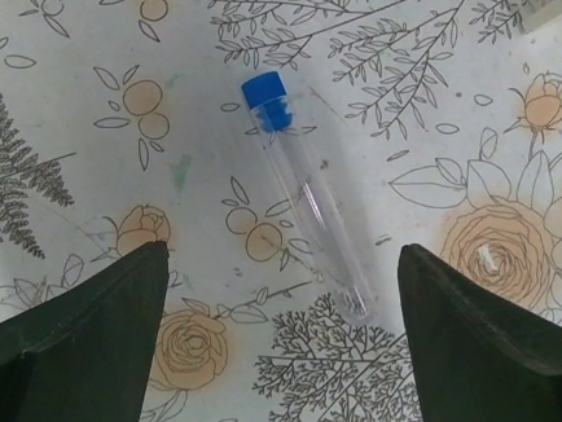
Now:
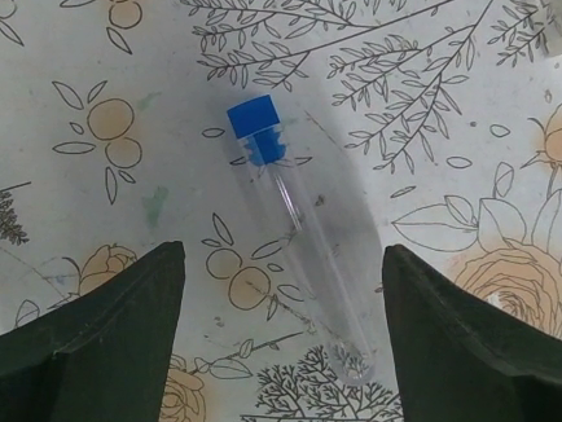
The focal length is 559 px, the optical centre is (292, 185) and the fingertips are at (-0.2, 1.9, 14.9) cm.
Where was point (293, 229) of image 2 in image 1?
[301, 190]
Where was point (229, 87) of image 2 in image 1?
[243, 68]
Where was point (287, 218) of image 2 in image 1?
[296, 180]
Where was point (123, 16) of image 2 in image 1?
[152, 10]
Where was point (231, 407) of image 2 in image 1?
[250, 348]
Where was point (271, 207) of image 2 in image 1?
[281, 171]
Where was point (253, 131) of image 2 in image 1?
[263, 101]
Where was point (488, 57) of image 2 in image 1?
[470, 36]
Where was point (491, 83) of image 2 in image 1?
[473, 58]
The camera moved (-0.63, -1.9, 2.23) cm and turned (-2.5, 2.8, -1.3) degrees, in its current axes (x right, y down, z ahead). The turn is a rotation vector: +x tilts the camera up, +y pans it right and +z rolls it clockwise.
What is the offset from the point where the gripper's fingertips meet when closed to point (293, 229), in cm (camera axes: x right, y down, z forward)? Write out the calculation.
Same point in image 1: (301, 190)
Lens distortion: small
Without the rotation = (301, 190) rotated by (2.5, -2.8, 1.3) degrees = (274, 165)
Parallax in y = 165 - 229 = -64 px
Pixels from centre = 165 - 185 = -20 px
Depth = (focal length × move down - pixels from centre × move ahead) / parallax = (559 × (-1.9) - (-20) × 2.23) / (-64) = (-1062.1 - (-44.6)) / (-64) = -1017.5 / (-64) = 15.9 cm
Right of the camera = (x - centre x) × depth / focal length = (293 - 292) × 15.9 / 559 = 0.0 cm
Down from the camera = (y - centre y) × depth / focal length = (229 - 185) × 15.9 / 559 = 1.3 cm
From the fingertips = (right, down, depth) - fingertips = (0.0, 1.3, 15.9) - (-0.2, 1.9, 14.9) = (0.2, -0.6, 1.0) cm
Between the fingers? maybe
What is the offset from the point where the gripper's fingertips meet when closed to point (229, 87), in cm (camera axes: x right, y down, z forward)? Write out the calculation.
Same point in image 1: (243, 68)
Lens distortion: small
Without the rotation = (243, 68) rotated by (2.5, -2.8, 1.3) degrees = (218, 40)
Parallax in y = 40 - 87 = -47 px
Pixels from centre = 40 - 185 = -145 px
Depth = (focal length × move down - pixels from centre × move ahead) / parallax = (559 × (-1.9) - (-145) × 2.23) / (-47) = (-1062.1 - (-323.35)) / (-47) = -738.75 / (-47) = 15.7 cm
Right of the camera = (x - centre x) × depth / focal length = (229 - 292) × 15.7 / 559 = -1.8 cm
Down from the camera = (y - centre y) × depth / focal length = (87 - 185) × 15.7 / 559 = -2.8 cm
From the fingertips = (right, down, depth) - fingertips = (-1.8, -2.8, 15.7) - (-0.2, 1.9, 14.9) = (-1.6, -4.7, 0.8) cm
Between the fingers? no
